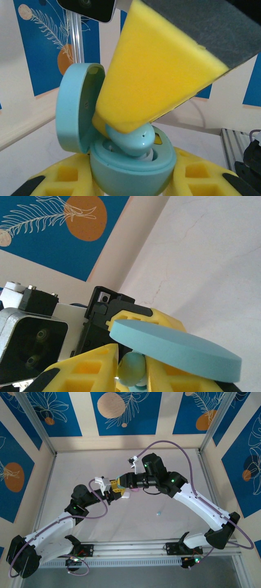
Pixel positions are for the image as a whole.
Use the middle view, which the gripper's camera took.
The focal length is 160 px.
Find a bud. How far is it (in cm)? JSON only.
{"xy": [132, 366], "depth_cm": 8.0}
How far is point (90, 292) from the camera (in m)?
0.714
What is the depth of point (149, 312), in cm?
11.3
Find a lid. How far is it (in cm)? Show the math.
Location: (175, 349)
Edge pixels: (112, 325), (240, 371)
Apparent size = sqrt((240 - 112)^2 + (371 - 325)^2) = 136 px
Real size: about 5.3 cm
Depth = focal length * real size / apparent size = 160 * 5.3 / 136 = 6.2 cm
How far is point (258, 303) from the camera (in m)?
0.332
